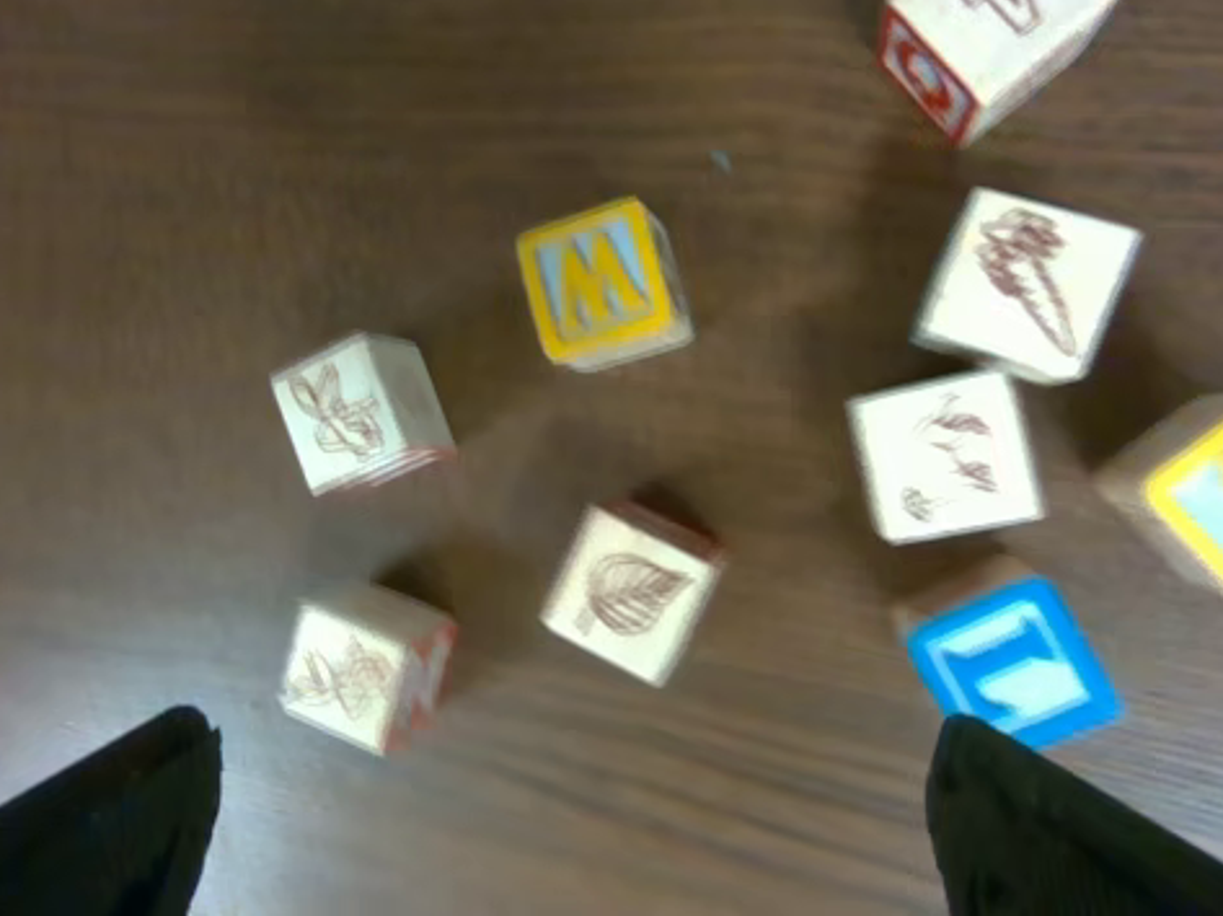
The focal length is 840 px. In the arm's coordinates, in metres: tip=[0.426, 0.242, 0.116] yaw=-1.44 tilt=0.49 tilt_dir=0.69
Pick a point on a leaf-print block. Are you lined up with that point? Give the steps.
Leaf-print block: pixel (642, 565)
Where the gripper would land: (689, 598)
Offset right in the image ≈ -0.010 m
Offset up in the image ≈ 0.006 m
Image right, in the arm's axes = (cos(yaw), sin(yaw)) = (cos(-1.44), sin(-1.44)) = (0.130, -0.991)
Image up, in the arm's axes = (-sin(yaw), cos(yaw)) = (0.991, 0.130)
Move = offset right * image right + offset up * image up = -0.010 * (0.130, -0.991) + 0.006 * (0.991, 0.130) = (0.005, 0.011) m
New position = tip + move = (0.426, 0.242) + (0.005, 0.011) = (0.431, 0.253) m
Length of the move = sqrt(0.005^2 + 0.011^2) = 0.012 m
Lined up (within 0.02 m)? 0.012 < 0.02, so yes
